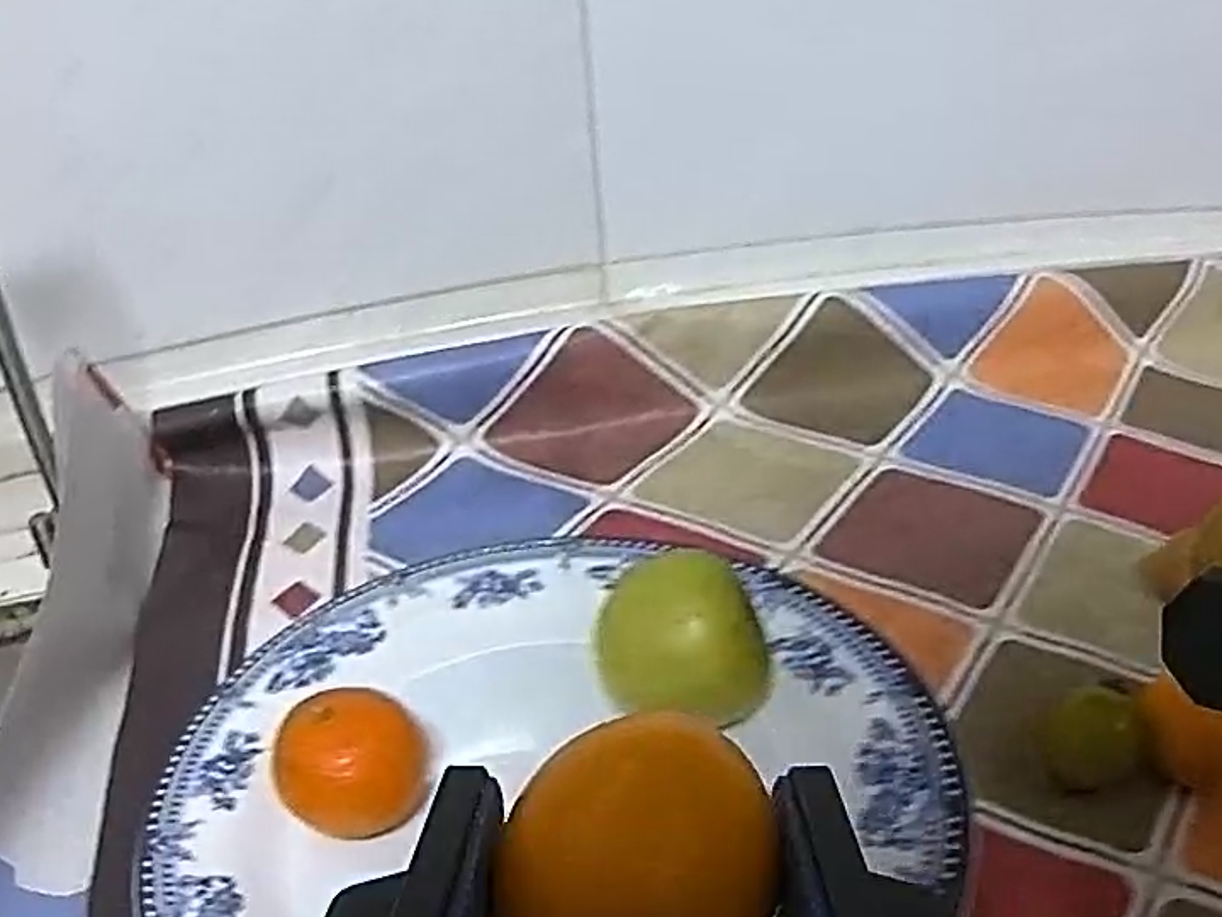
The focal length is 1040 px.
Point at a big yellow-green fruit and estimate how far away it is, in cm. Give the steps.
Position in the image: (679, 637)
Edge pixels: (597, 621), (767, 646)
Apparent size = sqrt((767 - 597)^2 + (646 - 621)^2) = 172 px
Real size ≈ 4.6 cm
Depth = focal length * real size / apparent size = 1040 * 4.6 / 172 = 27.8 cm
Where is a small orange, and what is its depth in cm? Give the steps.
Position in the image: (350, 759)
Edge pixels: (350, 688), (350, 838)
Apparent size = 838 - 688 = 150 px
Real size ≈ 3.9 cm
Depth = focal length * real size / apparent size = 1040 * 3.9 / 150 = 27.0 cm
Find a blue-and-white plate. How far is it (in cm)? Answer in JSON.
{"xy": [481, 637], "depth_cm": 32.8}
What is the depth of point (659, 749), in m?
0.112
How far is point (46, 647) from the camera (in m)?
0.286
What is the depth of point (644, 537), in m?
0.377
